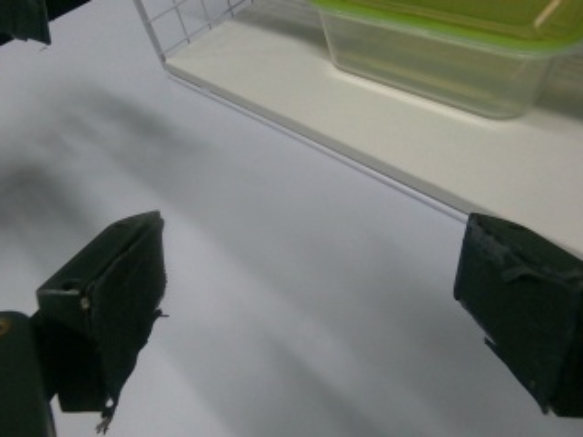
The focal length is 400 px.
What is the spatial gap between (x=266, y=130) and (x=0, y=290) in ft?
0.607

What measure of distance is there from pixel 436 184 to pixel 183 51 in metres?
0.232

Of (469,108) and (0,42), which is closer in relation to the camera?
(469,108)

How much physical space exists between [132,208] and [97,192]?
34 millimetres

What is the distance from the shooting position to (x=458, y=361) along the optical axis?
6.33 inches

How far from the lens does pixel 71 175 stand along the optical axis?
265 millimetres

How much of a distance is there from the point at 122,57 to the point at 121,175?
162 mm

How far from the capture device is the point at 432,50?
0.686 feet

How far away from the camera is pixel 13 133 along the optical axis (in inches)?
12.09

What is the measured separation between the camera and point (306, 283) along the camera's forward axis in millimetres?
192

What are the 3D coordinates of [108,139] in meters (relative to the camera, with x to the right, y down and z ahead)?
(-0.136, -0.059, 0.285)

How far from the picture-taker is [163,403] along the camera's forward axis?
0.540 feet

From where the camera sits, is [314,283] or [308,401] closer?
[308,401]

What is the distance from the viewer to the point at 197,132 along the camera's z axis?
276 mm

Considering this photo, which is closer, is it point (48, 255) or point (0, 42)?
point (48, 255)

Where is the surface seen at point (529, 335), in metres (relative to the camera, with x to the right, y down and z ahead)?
(0.041, 0.020, 0.071)

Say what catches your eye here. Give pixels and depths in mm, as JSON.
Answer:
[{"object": "container", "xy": [460, 46], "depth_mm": 197}, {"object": "shelf board", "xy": [521, 172], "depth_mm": 196}]

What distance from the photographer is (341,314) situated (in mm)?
179
